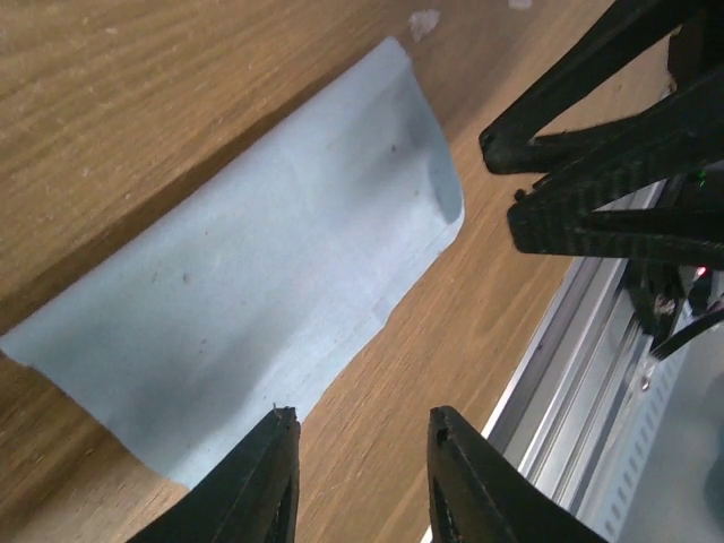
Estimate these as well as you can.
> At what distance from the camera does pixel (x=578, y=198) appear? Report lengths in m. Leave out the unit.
0.098
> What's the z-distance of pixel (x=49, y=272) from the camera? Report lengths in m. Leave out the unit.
0.093
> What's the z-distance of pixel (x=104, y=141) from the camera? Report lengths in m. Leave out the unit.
0.099
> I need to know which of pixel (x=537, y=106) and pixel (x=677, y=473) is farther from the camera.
pixel (x=677, y=473)
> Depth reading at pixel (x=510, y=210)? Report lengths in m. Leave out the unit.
0.106
